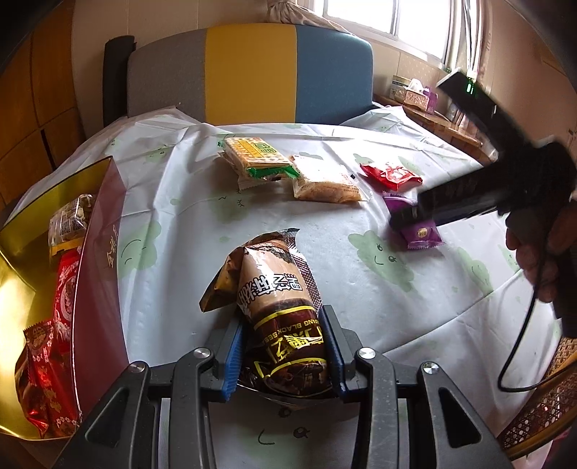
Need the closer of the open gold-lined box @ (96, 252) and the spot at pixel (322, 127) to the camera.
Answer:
the open gold-lined box @ (96, 252)
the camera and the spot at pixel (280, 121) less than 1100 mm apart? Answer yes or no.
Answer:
yes
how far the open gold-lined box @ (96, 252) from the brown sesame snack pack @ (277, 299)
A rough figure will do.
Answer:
~118 mm
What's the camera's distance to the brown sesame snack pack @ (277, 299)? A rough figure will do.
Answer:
~96 mm
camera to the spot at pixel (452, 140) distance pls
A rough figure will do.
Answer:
~720 mm
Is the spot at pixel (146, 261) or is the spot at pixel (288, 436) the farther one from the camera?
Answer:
the spot at pixel (146, 261)
